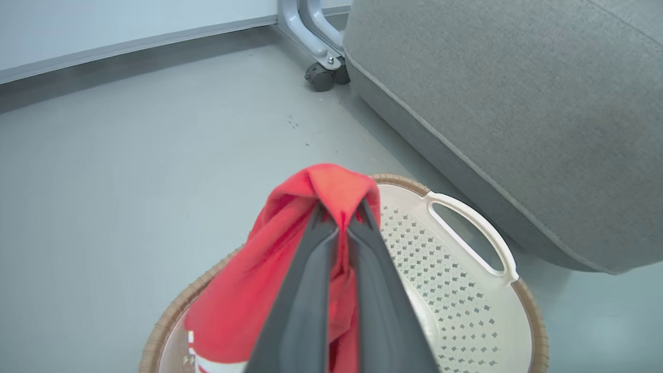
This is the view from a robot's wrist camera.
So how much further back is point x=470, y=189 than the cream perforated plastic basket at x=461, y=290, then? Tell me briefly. About 11.0 cm.
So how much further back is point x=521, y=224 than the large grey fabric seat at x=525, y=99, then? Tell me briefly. About 8.4 cm.
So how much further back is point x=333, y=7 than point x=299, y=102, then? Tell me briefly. About 10.7 cm.
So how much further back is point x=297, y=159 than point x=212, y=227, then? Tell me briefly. About 8.7 cm.
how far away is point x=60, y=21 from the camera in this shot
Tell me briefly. Estimated at 34.9 cm.
